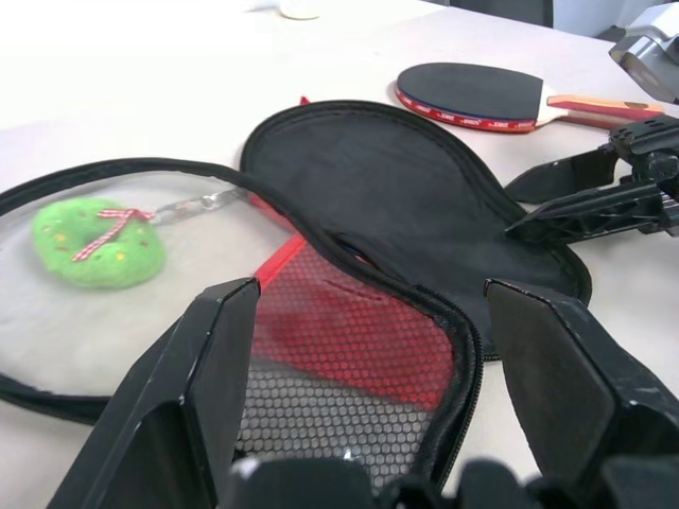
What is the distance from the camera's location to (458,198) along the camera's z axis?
283 mm

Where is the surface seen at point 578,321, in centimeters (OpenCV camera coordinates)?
(4.1, 1.1, 7.1)

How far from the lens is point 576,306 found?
0.243 ft

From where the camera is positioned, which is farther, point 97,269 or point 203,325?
point 97,269

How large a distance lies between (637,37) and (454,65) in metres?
0.298

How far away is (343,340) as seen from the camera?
0.586 feet

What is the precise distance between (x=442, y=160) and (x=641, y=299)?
15.7cm

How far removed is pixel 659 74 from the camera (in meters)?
0.207

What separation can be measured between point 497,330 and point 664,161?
0.183 m

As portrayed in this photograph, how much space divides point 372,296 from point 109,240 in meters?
0.137

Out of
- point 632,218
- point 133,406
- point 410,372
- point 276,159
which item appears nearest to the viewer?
point 133,406

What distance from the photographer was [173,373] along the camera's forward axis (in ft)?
0.203

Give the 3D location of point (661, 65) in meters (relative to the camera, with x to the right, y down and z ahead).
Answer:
(0.161, -0.096, 0.206)

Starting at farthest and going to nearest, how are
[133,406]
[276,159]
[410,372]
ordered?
[276,159] → [410,372] → [133,406]

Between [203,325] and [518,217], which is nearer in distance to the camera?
[203,325]

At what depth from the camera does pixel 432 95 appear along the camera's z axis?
1.341 ft

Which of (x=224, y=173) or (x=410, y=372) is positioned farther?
(x=224, y=173)

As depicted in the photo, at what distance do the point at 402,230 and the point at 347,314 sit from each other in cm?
8.6

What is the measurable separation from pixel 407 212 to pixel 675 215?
0.140m

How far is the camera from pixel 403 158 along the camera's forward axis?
12.41 inches

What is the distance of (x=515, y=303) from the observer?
0.090 metres

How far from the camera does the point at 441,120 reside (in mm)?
386

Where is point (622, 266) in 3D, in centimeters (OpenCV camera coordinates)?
(16.9, 0.6, 24.8)
